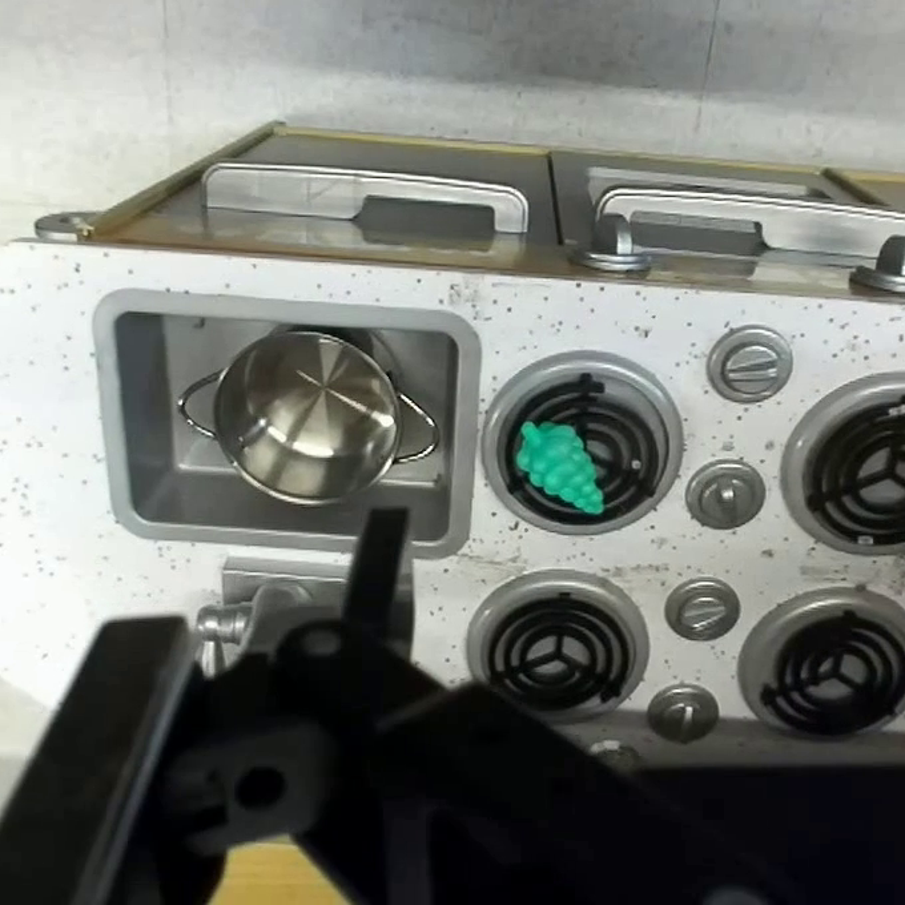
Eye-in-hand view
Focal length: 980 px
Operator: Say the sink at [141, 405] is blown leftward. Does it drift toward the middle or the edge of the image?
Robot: The edge
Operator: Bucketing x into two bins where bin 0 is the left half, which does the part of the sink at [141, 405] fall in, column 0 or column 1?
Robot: Column 0
